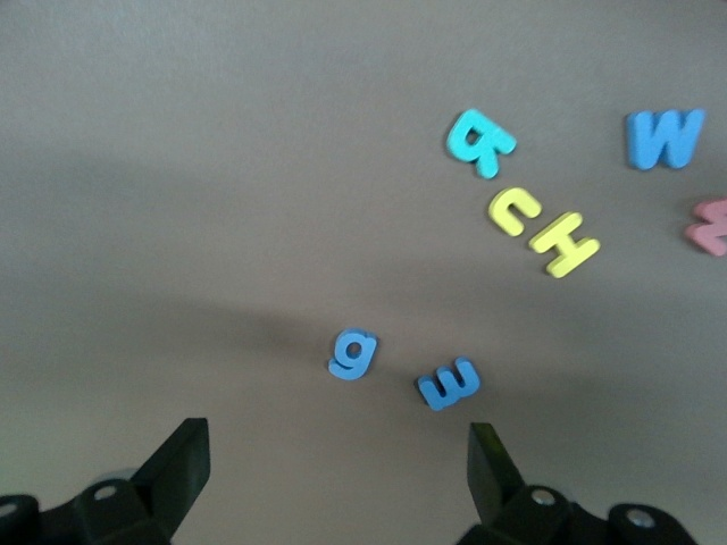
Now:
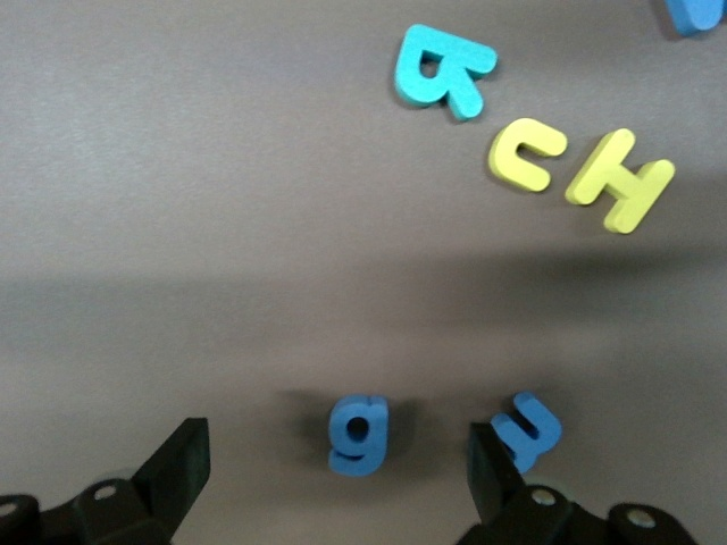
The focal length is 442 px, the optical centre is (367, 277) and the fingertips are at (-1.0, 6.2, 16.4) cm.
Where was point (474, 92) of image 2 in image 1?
[495, 163]
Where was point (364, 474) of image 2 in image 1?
[349, 378]
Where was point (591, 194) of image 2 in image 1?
[544, 247]
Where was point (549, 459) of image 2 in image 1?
[466, 401]
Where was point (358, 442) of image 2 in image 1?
[352, 358]
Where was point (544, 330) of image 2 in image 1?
[488, 323]
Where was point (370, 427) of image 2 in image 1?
[362, 351]
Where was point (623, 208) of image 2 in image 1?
[560, 261]
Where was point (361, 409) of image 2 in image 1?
[360, 338]
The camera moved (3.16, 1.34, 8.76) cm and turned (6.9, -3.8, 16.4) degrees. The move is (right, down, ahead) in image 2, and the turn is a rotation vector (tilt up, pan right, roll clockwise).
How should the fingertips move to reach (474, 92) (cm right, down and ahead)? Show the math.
In image 1: (495, 163)
Lens distortion: small
With the camera's turn undone = (495, 163) rotated by (-6.9, 3.8, -16.4) degrees = (493, 181)
Parallax in y = 181 - 92 = 89 px
Pixels from centre = 181 - 277 = -96 px
Depth = (focal length * move down - pixels from centre * move ahead) / parallax = (442 * 1.34 - (-96) * 8.76) / 89 = (592.28 - (-840.96)) / 89 = 1433.24 / 89 = 16.1 cm
Right of the camera = (x - centre x) * depth / focal length = (474 - 367) * 16.1 / 442 = 3.9 cm
Down from the camera = (y - centre y) * depth / focal length = (92 - 277) * 16.1 / 442 = -6.7 cm
From the fingertips = (right, down, depth) - fingertips = (3.9, -6.7, 16.1) - (-1.0, 6.2, 16.4) = (4.9, -12.9, -0.3) cm
Would closing now pinch that exact spot? no
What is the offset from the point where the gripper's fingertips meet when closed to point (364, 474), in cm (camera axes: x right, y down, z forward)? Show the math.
In image 1: (349, 378)
Lens distortion: small
With the camera's turn undone = (349, 378) rotated by (-6.9, 3.8, -16.4) degrees = (416, 432)
Parallax in x = 416 - 364 = 52 px
Pixels from centre = 416 - 367 = 49 px
Depth = (focal length * move right - pixels from centre * move ahead) / parallax = (442 * 3.16 - 49 * 8.76) / 52 = (1396.72 - 429.24) / 52 = 967.48 / 52 = 18.6 cm
Right of the camera = (x - centre x) * depth / focal length = (364 - 367) * 18.6 / 442 = -0.1 cm
Down from the camera = (y - centre y) * depth / focal length = (474 - 277) * 18.6 / 442 = 8.3 cm
From the fingertips = (right, down, depth) - fingertips = (-0.1, 8.3, 18.6) - (-1.0, 6.2, 16.4) = (0.9, 2.1, 2.2) cm
Would closing now pinch that exact spot? no
